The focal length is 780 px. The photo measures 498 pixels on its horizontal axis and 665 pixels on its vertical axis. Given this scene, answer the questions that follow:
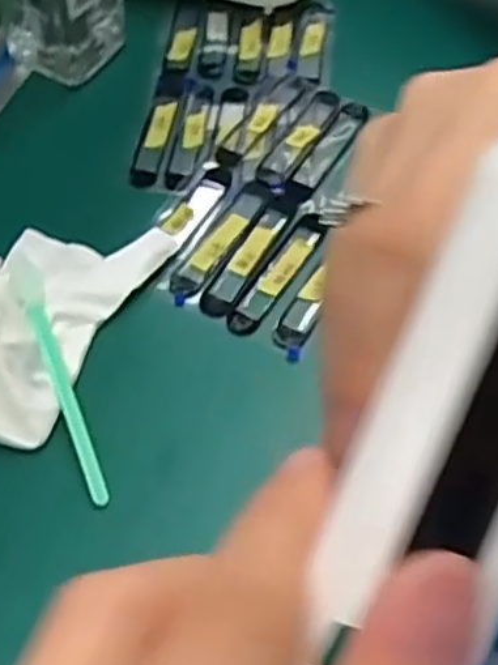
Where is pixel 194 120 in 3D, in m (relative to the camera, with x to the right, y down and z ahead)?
(-0.031, -0.114, 0.433)

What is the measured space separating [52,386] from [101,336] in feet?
0.125

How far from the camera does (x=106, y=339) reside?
352 mm

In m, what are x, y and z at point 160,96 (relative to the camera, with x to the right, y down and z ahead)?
(-0.051, -0.133, 0.449)

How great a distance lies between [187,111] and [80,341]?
0.168m

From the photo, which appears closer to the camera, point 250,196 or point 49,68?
point 250,196

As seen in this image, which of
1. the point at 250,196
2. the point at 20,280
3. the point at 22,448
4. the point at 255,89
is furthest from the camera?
the point at 255,89

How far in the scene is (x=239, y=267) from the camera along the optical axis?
0.379 metres

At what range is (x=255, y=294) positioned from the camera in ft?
1.217

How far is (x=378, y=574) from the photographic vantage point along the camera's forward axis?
0.095 meters

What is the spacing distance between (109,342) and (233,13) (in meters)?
0.236

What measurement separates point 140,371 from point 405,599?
0.262m

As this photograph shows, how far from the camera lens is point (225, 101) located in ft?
1.465

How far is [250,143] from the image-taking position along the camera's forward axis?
424 millimetres

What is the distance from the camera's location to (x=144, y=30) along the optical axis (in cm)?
47.5

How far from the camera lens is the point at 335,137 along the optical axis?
427 mm

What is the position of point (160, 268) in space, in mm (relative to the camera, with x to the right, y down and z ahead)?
(-43, -30, 373)

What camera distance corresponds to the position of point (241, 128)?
16.83 inches

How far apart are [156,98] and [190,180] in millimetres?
69

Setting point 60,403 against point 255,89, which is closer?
point 60,403

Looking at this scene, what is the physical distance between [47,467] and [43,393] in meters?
0.031

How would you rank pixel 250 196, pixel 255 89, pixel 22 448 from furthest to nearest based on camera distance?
pixel 255 89, pixel 250 196, pixel 22 448

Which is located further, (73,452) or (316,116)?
(316,116)
